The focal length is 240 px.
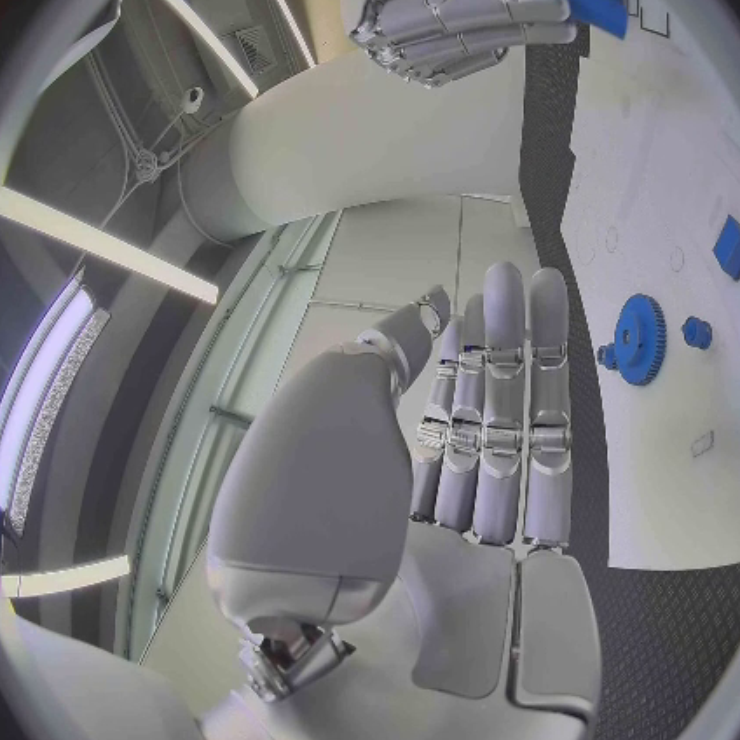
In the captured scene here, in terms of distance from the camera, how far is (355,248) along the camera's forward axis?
1.579 meters

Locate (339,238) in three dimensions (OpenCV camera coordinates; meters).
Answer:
(-0.238, -0.795, 1.691)

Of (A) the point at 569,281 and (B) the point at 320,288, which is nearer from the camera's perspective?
(A) the point at 569,281

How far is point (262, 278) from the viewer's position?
1.932m

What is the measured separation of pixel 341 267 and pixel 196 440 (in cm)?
137.1

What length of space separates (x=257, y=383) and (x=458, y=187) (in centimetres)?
157.8

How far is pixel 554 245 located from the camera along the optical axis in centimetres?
31.6

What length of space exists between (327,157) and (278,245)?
1.101 m

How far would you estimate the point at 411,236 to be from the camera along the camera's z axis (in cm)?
146.0

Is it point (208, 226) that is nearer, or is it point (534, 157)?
point (534, 157)

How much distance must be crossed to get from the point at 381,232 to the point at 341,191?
1.286 feet

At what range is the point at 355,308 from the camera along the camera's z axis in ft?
4.431

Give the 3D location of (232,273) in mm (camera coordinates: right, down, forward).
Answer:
(-1056, -599, 1616)

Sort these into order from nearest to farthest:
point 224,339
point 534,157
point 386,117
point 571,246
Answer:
1. point 571,246
2. point 534,157
3. point 386,117
4. point 224,339

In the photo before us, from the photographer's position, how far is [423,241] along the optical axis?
1.405m

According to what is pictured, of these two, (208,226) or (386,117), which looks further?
(208,226)

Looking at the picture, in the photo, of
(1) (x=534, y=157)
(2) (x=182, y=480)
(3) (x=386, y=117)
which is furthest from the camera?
(2) (x=182, y=480)

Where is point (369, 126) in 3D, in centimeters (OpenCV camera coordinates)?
(-2.3, -94.7, 93.4)

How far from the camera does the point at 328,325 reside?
53.48 inches

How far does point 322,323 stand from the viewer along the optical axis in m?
1.383

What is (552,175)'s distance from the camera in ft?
0.949

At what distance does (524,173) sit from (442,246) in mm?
903

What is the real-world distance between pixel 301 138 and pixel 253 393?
1.280m
